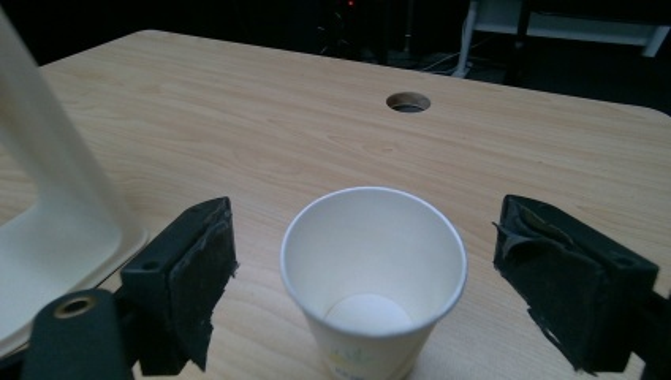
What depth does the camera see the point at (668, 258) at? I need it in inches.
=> About 8.7 inches from the camera.
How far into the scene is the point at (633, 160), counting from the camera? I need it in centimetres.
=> Its depth is about 29.5 centimetres.
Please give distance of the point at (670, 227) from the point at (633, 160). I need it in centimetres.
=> Straight line: 7.8 centimetres.
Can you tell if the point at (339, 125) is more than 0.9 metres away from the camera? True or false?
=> False.
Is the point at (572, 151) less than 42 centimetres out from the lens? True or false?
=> True.
